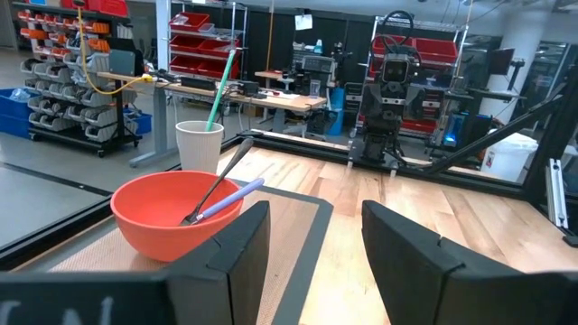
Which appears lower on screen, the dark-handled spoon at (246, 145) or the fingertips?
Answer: the fingertips
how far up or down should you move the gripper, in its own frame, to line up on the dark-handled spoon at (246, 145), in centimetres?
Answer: 6.7cm down
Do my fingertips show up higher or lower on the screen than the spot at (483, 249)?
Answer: higher
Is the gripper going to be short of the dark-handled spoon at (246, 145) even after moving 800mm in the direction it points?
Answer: no
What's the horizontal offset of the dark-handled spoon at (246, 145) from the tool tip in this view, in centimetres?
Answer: 7.9cm to the left
